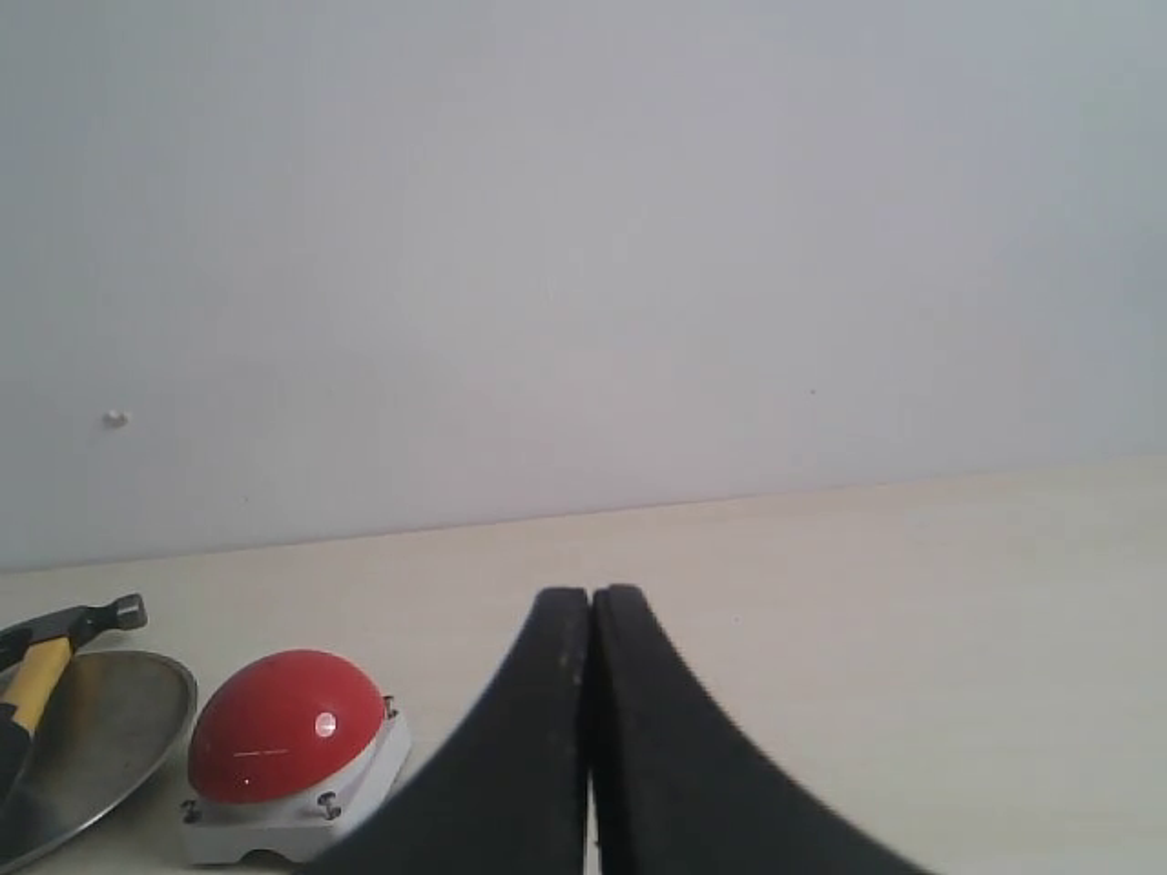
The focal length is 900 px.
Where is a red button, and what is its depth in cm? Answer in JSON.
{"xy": [285, 726], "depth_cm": 39.9}
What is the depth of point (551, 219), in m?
0.622
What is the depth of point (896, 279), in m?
0.629
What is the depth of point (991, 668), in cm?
46.3
